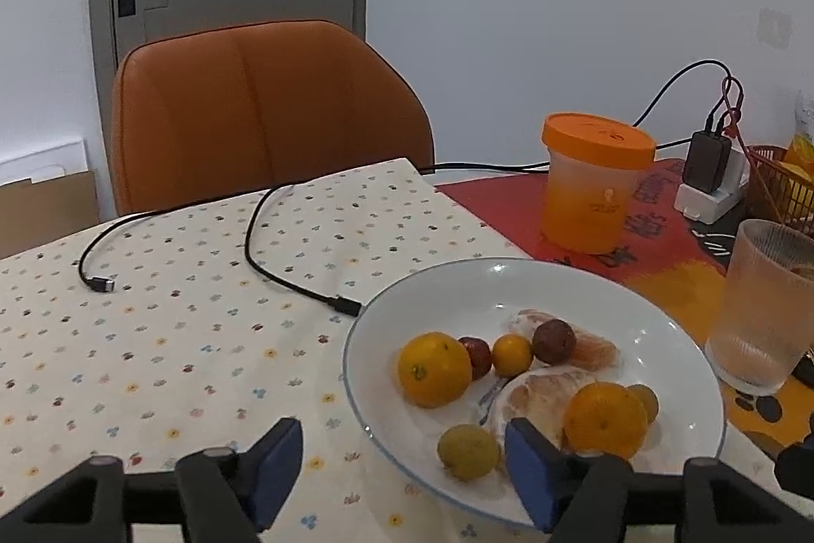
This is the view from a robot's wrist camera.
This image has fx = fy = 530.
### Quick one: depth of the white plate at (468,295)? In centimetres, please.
32.8 centimetres.

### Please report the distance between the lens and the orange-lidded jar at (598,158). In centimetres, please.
38.4 centimetres.

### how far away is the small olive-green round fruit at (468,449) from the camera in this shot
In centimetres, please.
23.0 centimetres.

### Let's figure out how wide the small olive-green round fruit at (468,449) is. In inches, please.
1.0 inches.

